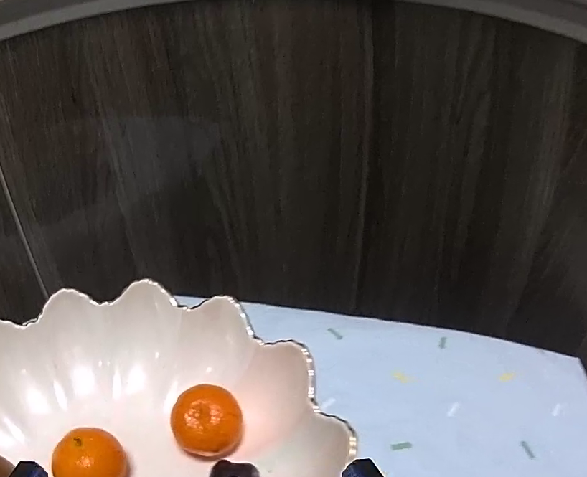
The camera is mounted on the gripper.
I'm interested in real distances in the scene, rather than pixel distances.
distance pixel 400,349 to pixel 31,72:
15.9 in
depth at pixel 107,69:
14.9 in
pixel 268,390 depth (from camera):
10.3 in
pixel 387,53 distance from viewpoint:
20.1 in
lens-to-pixel 400,349 distance:
13.9 in
